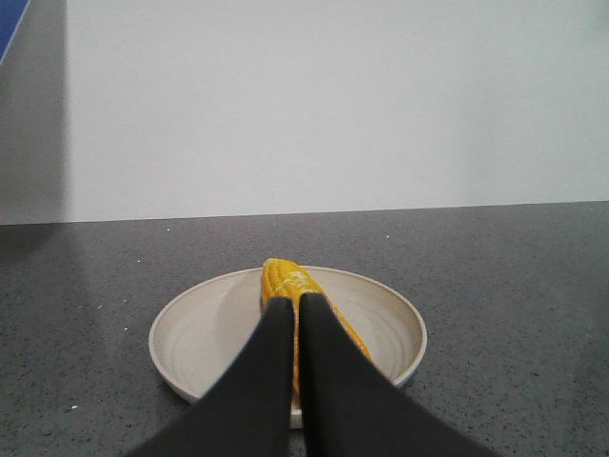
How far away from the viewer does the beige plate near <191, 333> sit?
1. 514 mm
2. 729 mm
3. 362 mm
3
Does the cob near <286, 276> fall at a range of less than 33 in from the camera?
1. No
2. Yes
2
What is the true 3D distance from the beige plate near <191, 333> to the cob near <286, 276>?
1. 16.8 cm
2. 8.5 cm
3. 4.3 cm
2
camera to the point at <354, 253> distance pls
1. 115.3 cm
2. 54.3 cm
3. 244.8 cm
2
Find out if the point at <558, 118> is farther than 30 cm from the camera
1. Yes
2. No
1
